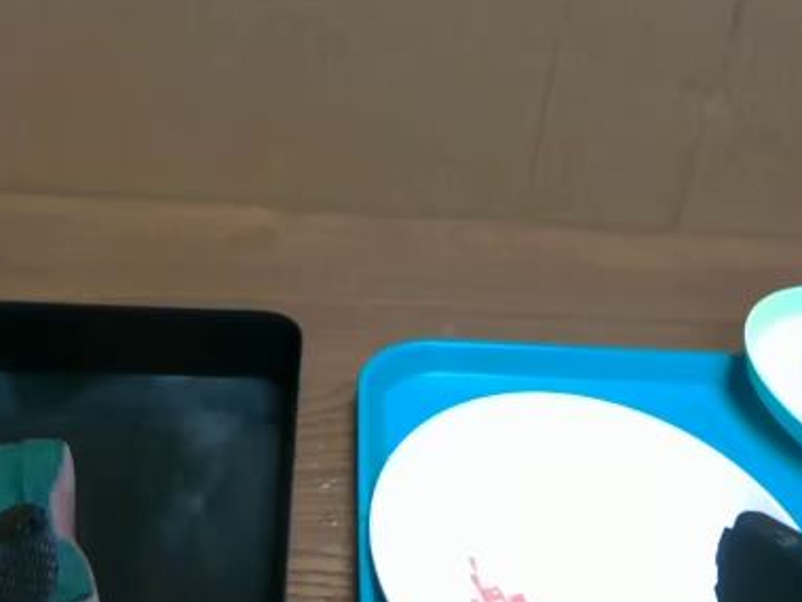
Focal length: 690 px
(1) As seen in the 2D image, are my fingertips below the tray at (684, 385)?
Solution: Yep
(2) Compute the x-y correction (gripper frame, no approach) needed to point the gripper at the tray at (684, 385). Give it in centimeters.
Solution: Right 18.0 centimeters, then down 15.9 centimeters
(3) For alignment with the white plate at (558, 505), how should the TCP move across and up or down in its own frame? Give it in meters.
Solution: Right 0.079 meters, then down 0.155 meters
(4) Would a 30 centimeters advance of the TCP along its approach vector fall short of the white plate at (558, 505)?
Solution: Nope
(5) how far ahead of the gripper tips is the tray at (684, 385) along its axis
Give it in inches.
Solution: ~11.1 inches
